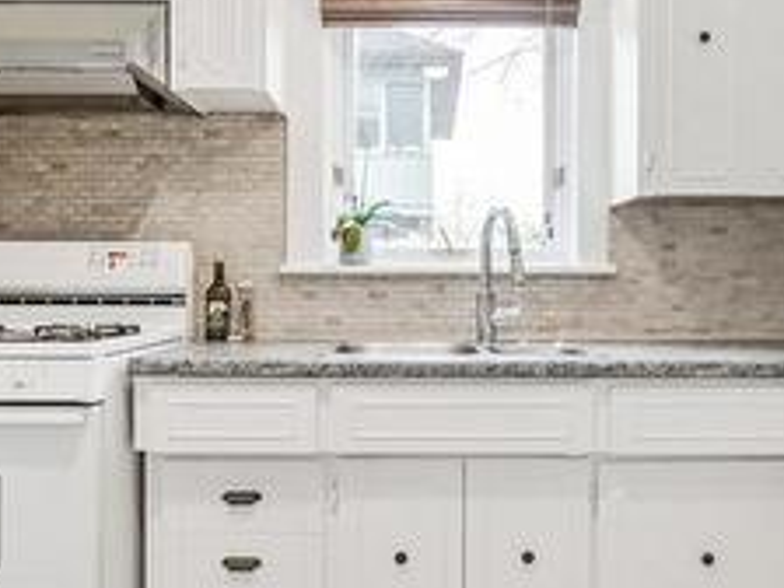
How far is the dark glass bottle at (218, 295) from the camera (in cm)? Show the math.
Endpoints: (218, 259), (218, 342)
True size ≈ 25.1 cm
Apparent size = 342 − 259 = 83 px
Focal length ≈ 1050 px
Distance = focal length × true size ÷ apparent size = 1050 × 25.1 ÷ 83 = 317.5 cm
